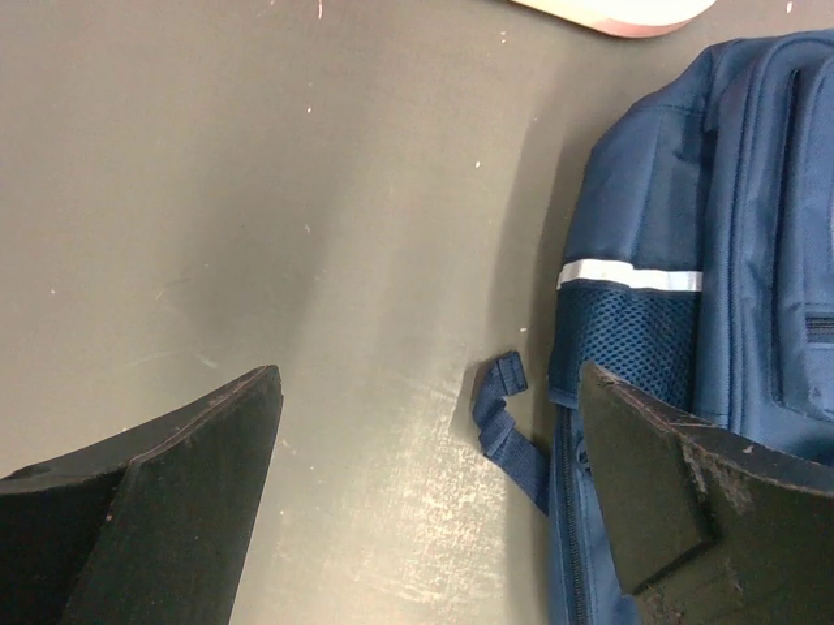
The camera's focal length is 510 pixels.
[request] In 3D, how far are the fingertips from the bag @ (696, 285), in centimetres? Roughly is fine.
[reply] The fingertips are 17cm from the bag @ (696, 285).
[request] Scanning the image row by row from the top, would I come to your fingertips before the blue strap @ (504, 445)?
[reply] Yes.
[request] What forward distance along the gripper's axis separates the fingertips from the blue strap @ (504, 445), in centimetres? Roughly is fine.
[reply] About 5cm along the axis.
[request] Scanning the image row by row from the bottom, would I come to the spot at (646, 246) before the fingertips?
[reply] No.
